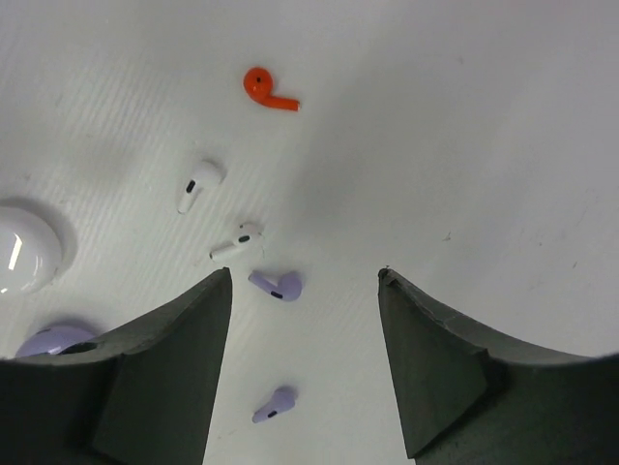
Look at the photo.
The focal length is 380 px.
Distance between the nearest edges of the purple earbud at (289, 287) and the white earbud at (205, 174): 0.054 m
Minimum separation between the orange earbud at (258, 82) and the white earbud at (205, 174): 0.041 m
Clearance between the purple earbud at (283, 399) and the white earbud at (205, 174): 0.138 m
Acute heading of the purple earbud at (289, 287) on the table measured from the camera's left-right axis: 5°
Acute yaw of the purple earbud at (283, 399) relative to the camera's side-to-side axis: 27°
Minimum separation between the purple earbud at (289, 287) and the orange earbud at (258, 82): 0.096 m
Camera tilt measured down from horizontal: 71°
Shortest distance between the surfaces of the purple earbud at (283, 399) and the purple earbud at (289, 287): 0.072 m
